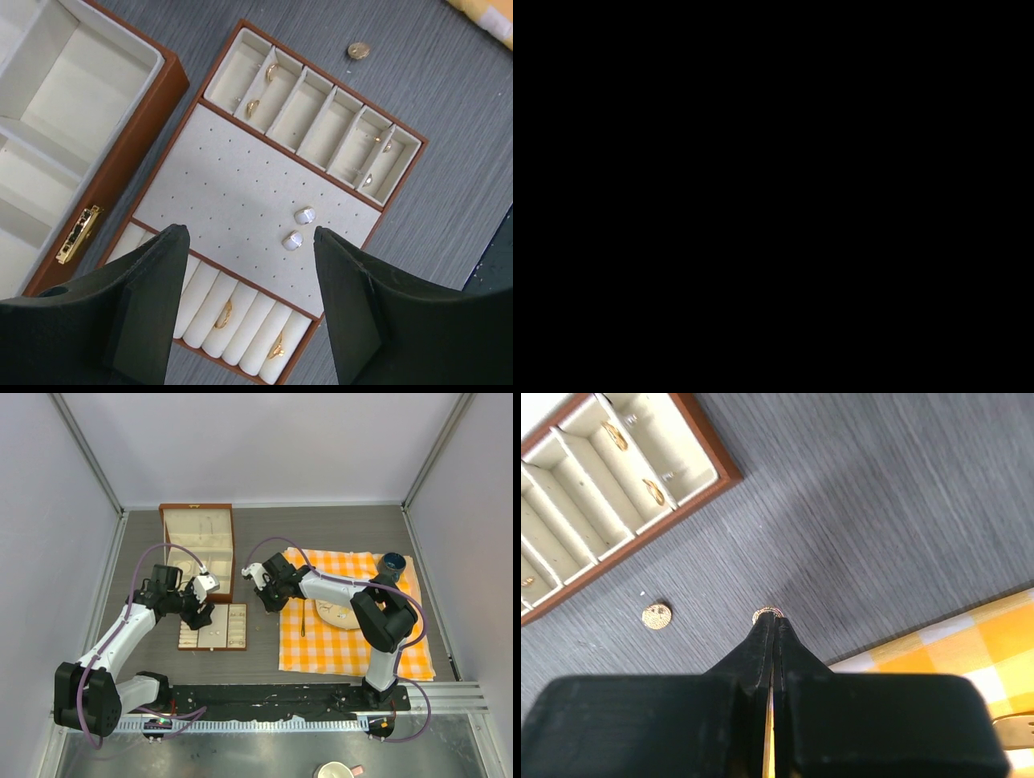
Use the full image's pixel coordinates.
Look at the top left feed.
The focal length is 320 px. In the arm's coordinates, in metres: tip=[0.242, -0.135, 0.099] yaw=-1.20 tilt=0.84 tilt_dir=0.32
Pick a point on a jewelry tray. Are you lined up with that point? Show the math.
Jewelry tray: pixel (233, 176)
Where the gripper would land if it went straight down: (245, 217)
Gap right in the image ≈ -0.008 m
Gap up in the image ≈ 0.028 m
Image right, in the arm's axes = (cos(yaw), sin(yaw)) = (cos(-1.20), sin(-1.20)) = (0.362, -0.932)
Image up, in the arm's axes = (-sin(yaw), cos(yaw)) = (0.932, 0.362)
Move = gap right · image right + gap up · image up = -0.008 · (0.362, -0.932) + 0.028 · (0.932, 0.362) = (0.023, 0.018) m
New position = tip + move = (0.242, -0.135) + (0.023, 0.018) = (0.265, -0.117) m
Distance to move = √(0.023² + 0.018²) = 0.029 m
Lined up (within 0.02 m)? 0.029 ≥ 0.02, so no
